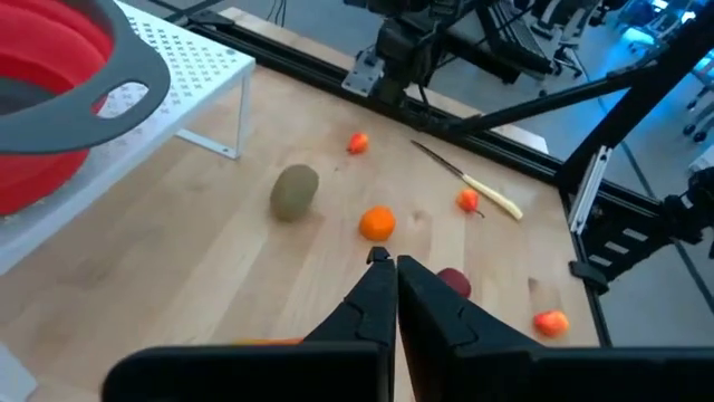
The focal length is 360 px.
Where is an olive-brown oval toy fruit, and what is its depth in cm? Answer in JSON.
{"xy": [298, 179], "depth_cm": 41.7}
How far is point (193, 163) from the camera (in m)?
0.44
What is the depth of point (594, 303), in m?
0.49
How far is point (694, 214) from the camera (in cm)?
64.9
